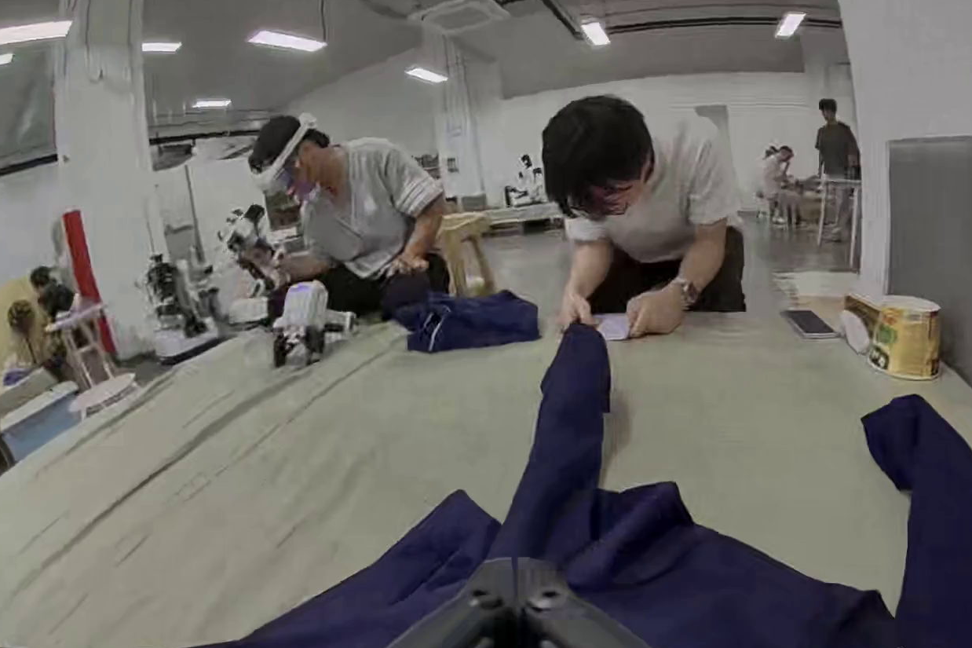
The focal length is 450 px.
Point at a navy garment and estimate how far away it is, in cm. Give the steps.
Location: (441, 324)
Edges: (404, 325), (536, 311)
Span in the image = sqrt((536 - 404)^2 + (325 - 311)^2) = 133 px
Physical span ≈ 27.9 cm
Distance = focal length * physical span / span in the image = 450 * 27.9 / 133 = 94.4 cm
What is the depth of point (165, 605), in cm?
31.4
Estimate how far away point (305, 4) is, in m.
5.649
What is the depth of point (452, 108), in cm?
876.3
